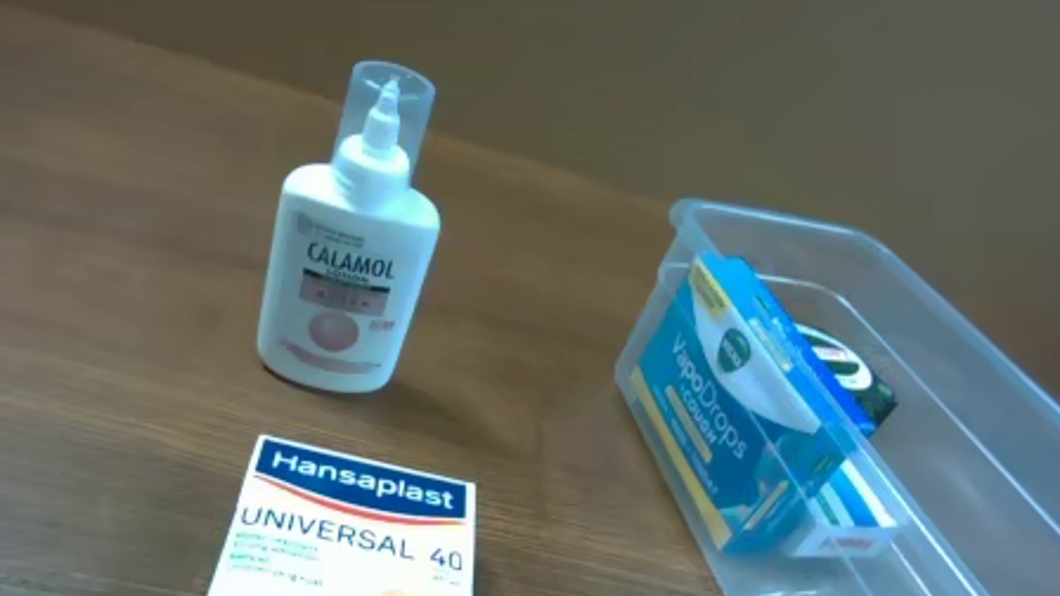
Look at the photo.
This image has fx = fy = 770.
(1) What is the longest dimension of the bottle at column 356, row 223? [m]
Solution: About 0.137 m
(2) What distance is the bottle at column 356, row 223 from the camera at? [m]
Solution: About 0.287 m
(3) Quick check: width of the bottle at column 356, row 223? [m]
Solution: About 0.061 m
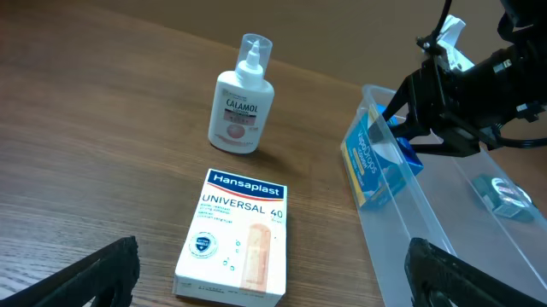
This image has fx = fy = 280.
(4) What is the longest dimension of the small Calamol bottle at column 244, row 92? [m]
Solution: About 0.137 m
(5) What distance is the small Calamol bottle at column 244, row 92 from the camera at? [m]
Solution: About 0.287 m
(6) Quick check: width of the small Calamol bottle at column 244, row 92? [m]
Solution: About 0.061 m
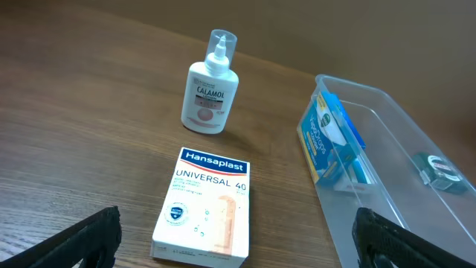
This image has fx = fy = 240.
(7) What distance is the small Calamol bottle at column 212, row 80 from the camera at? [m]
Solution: About 0.287 m
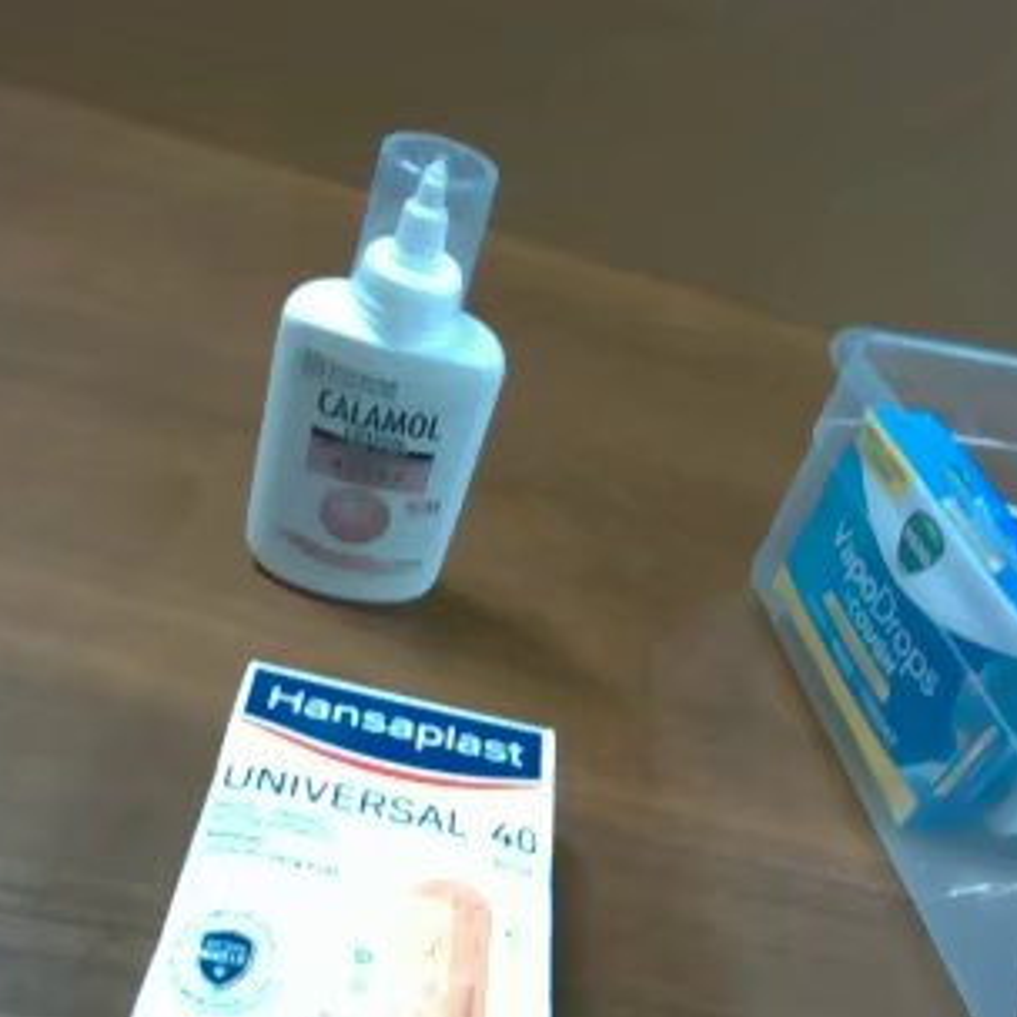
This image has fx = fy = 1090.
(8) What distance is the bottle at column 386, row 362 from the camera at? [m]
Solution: About 0.287 m
